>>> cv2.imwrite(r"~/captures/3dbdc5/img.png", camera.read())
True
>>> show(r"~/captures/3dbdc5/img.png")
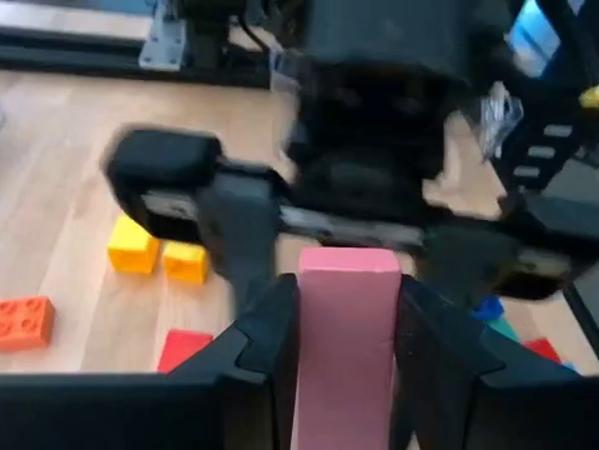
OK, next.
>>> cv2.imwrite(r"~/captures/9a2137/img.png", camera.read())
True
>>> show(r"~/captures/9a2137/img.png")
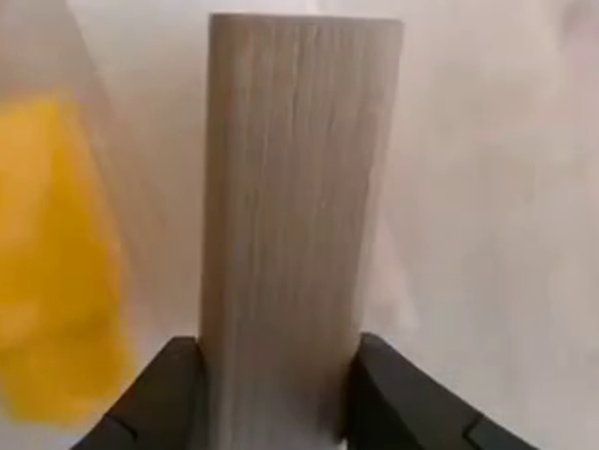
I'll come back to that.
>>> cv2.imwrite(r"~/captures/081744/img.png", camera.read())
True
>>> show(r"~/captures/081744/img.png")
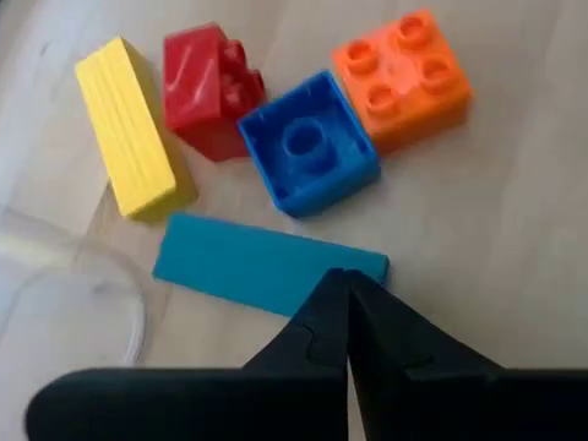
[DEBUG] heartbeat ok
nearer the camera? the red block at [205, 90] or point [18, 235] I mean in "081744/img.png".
The red block at [205, 90].

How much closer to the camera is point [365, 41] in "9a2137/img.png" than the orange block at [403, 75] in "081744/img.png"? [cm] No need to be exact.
4 cm.

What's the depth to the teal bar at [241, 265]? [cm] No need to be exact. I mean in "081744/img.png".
Approx. 13 cm.

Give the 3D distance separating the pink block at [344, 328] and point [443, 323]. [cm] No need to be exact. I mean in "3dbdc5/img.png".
Approx. 3 cm.

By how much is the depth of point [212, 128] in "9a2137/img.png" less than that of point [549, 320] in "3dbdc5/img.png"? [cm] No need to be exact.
28 cm.

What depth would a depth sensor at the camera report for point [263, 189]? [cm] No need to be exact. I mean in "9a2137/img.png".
Approx. 8 cm.

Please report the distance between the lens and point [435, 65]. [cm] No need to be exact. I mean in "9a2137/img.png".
Approx. 14 cm.

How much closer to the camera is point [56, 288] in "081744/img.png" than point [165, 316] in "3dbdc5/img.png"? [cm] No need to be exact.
16 cm.

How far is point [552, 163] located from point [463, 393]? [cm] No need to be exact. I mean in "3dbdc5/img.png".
Approx. 73 cm.

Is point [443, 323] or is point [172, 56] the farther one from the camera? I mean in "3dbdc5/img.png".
Point [172, 56].

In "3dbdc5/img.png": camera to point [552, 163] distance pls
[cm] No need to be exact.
Approx. 66 cm.

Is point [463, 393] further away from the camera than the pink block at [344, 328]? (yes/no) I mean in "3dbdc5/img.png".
No.

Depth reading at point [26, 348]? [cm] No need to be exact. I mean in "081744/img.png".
Approx. 15 cm.

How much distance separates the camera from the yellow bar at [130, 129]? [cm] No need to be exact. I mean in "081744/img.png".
Approx. 15 cm.

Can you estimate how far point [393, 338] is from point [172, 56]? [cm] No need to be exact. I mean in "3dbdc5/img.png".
Approx. 52 cm.

